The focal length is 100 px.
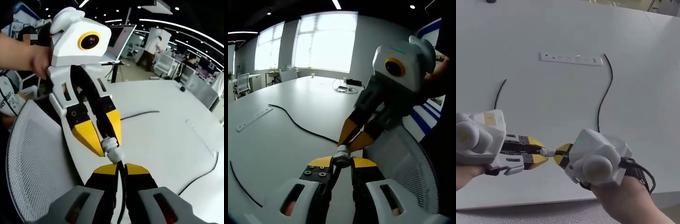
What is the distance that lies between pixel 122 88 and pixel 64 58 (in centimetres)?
49.2

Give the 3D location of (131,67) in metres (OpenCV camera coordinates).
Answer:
(0.665, -1.534, 3.133)

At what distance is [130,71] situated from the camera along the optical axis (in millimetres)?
2846

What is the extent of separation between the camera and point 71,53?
104 mm

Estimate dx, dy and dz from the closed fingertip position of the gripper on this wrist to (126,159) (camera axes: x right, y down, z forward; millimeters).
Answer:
(30, 78, 152)

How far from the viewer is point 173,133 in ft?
1.220

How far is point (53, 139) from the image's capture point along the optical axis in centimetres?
26.3

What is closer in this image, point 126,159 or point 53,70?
point 53,70

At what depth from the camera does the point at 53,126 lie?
0.949ft

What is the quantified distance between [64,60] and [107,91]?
0.077 metres

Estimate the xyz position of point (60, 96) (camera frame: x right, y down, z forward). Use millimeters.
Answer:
(-62, -19, 106)

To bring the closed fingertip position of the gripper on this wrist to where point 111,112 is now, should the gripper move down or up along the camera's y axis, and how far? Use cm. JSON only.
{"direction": "up", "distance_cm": 6.6}

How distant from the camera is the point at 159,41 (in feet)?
7.927

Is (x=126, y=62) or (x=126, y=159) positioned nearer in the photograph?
(x=126, y=159)

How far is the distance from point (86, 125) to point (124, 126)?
273 millimetres

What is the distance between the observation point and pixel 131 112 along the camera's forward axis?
0.430 metres

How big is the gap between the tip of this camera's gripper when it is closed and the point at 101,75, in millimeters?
131

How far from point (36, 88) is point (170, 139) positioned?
1114mm

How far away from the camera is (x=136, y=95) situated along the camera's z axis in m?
0.542

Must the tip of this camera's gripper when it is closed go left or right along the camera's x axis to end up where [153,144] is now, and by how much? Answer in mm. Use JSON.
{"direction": "right", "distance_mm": 139}

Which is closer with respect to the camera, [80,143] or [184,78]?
[80,143]

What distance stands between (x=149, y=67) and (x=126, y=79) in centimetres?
144.3

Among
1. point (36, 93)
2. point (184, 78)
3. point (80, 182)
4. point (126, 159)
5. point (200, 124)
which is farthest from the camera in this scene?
point (184, 78)

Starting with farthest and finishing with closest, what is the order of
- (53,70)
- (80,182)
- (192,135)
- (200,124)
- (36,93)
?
1. (36,93)
2. (200,124)
3. (192,135)
4. (80,182)
5. (53,70)

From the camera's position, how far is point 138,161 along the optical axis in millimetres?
272

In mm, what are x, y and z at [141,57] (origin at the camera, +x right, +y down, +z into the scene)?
(1060, -2030, 3147)

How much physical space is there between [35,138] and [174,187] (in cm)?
43.4
